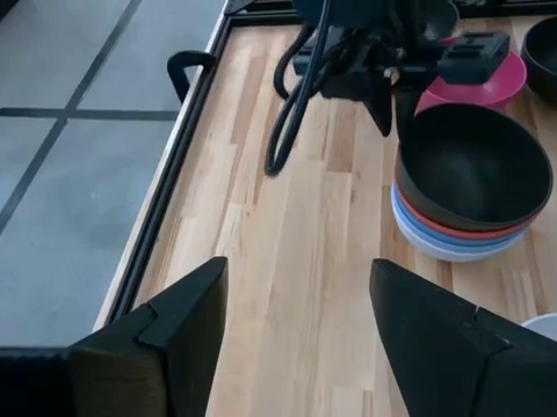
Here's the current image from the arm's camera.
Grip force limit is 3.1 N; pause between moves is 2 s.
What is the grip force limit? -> The grip force limit is 3.1 N.
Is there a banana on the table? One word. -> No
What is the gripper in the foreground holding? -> The foreground gripper is open and holding nothing.
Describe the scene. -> A wooden tabletop with a black edge holds several bowls on its right side, including a stack with a black bowl on top. Another robot arm with dark cables reaches in from the top, and two dark gripper fingers are open in the foreground. A grey tiled floor shows on the left.
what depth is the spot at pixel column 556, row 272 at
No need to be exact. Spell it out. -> forty-five centimetres
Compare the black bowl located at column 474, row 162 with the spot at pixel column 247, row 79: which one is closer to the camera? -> the black bowl located at column 474, row 162
